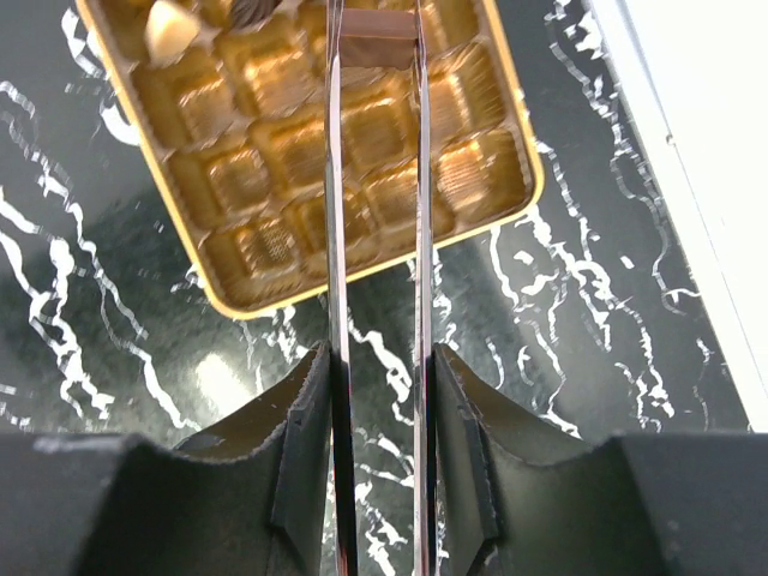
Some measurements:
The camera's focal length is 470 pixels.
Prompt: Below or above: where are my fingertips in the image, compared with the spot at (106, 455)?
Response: above

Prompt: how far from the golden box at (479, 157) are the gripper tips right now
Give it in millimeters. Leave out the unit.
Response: 174

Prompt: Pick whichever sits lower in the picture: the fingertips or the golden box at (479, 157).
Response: the fingertips

